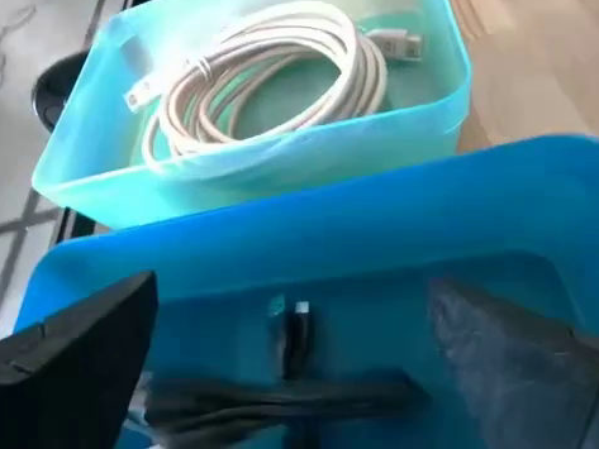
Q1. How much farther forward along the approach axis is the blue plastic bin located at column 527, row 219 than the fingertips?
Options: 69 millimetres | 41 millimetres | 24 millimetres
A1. 69 millimetres

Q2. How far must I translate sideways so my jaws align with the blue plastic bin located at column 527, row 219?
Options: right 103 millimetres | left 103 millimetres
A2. right 103 millimetres

